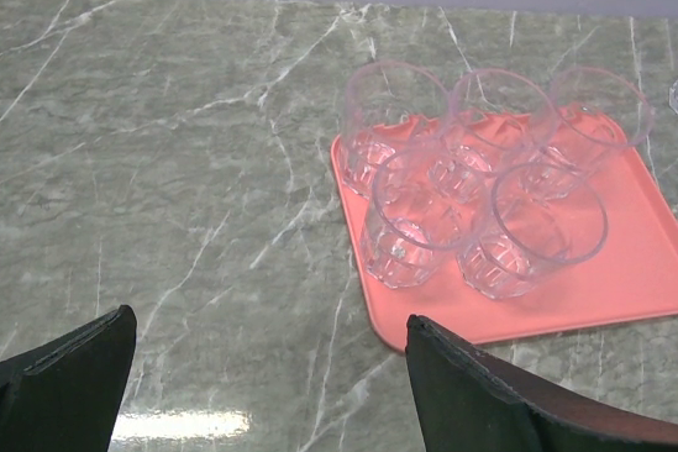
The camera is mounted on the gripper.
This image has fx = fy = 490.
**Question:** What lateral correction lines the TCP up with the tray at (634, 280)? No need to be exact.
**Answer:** 31 cm to the right or so.

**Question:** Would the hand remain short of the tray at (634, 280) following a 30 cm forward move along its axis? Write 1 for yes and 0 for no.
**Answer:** 0

